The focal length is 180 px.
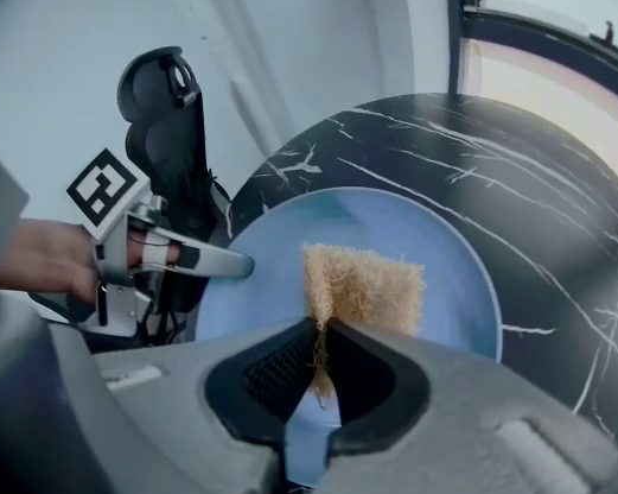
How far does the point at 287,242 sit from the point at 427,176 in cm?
19.3

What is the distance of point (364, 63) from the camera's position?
0.34 m

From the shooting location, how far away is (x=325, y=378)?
109 millimetres

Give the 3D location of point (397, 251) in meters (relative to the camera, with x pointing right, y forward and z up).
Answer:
(0.084, 0.158, -0.005)

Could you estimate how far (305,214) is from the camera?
197 millimetres

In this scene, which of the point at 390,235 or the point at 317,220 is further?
the point at 317,220

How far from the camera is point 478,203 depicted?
0.481 ft

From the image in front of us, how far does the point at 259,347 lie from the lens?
0.07 meters

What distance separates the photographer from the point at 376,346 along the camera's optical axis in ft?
0.24

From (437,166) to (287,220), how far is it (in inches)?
8.16

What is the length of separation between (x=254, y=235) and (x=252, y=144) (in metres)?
0.95

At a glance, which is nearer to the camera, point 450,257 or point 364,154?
point 450,257

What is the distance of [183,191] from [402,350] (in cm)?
77.6

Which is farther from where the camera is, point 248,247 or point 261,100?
point 261,100

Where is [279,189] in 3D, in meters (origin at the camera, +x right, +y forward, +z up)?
(-0.048, 0.273, 0.090)

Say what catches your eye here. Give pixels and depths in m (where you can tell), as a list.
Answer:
- plate [452, 277]: 0.126 m
- sponge [364, 285]

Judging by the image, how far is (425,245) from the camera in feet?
0.48

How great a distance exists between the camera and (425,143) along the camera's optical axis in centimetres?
21.5
